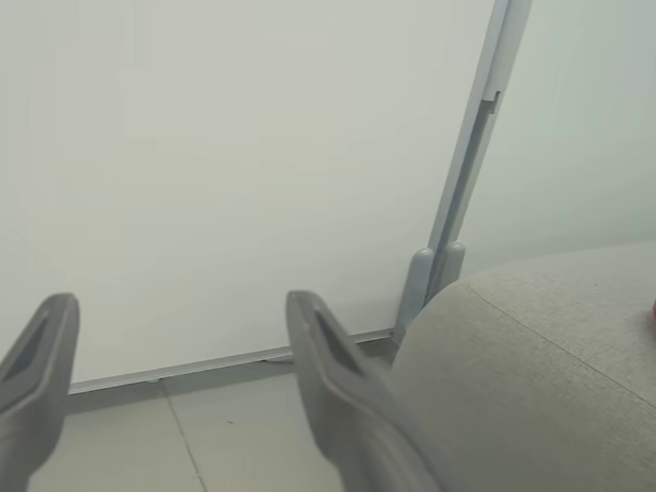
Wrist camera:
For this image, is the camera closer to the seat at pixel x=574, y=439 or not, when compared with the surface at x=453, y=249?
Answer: yes
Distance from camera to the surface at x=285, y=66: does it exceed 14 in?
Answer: yes
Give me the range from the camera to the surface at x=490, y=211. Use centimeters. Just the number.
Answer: 105.0
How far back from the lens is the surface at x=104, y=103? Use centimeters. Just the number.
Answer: 58.0
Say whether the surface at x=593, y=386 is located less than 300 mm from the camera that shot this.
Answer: no
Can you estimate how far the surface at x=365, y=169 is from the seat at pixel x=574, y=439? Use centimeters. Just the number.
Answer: 46.9
